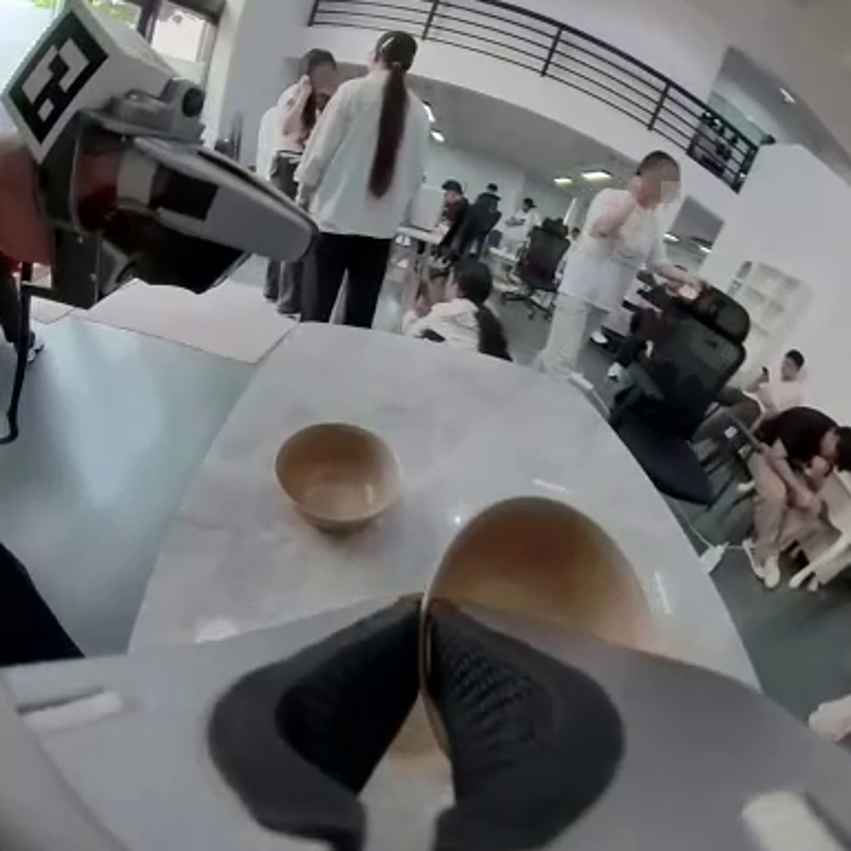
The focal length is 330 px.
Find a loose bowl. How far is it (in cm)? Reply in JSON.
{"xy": [337, 476], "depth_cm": 34.4}
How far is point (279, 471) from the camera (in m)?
0.292
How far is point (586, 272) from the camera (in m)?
1.496
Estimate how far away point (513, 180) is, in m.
4.960
